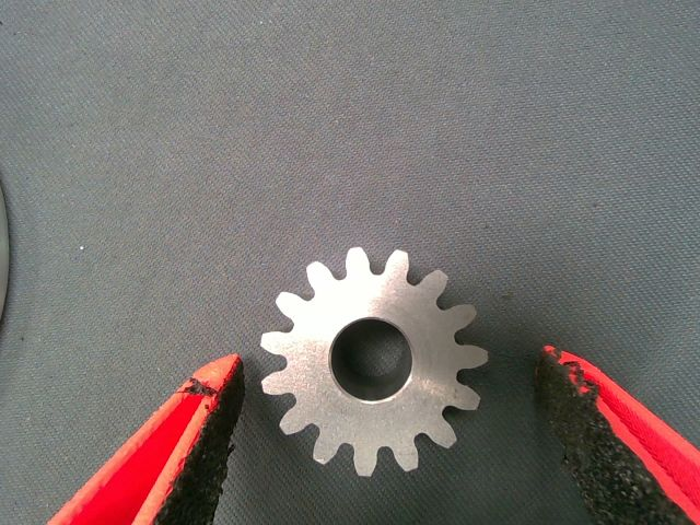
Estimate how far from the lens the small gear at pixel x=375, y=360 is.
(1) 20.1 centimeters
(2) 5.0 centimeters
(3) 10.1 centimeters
(3) 10.1 centimeters
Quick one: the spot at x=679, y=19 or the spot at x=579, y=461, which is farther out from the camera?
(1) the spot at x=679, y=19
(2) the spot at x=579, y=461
(1) the spot at x=679, y=19
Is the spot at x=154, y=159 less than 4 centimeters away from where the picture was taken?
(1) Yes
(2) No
(2) No
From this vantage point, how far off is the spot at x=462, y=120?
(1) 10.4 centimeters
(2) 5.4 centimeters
(1) 10.4 centimeters
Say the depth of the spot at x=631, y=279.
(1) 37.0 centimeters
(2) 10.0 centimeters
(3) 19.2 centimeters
(2) 10.0 centimeters
